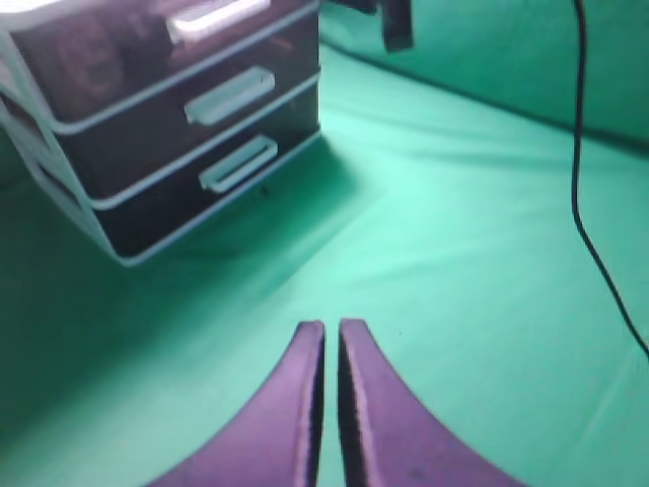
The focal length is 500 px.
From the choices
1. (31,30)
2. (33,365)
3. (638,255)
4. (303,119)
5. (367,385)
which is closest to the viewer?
(367,385)

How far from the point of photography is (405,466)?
64 mm

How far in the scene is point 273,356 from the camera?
507 millimetres

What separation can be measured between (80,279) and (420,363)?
391mm

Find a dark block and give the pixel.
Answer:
(397, 25)

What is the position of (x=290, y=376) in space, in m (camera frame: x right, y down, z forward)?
(-0.006, 0.027, 0.089)

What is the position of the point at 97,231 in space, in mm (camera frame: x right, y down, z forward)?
(-256, 5, 567)

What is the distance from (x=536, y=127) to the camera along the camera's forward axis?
74.2 cm

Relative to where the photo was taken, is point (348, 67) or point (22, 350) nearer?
point (22, 350)

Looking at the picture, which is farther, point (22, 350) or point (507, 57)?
point (507, 57)

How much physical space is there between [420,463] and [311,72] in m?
0.634

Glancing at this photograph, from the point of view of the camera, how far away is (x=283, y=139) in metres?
0.681

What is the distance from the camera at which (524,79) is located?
71.3cm

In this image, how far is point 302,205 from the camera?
649 millimetres

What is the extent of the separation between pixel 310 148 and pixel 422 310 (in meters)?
0.305

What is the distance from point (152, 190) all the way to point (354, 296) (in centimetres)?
25.2

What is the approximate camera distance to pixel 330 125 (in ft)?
2.500

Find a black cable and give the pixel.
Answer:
(578, 152)

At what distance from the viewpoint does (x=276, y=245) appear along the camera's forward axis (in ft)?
1.987
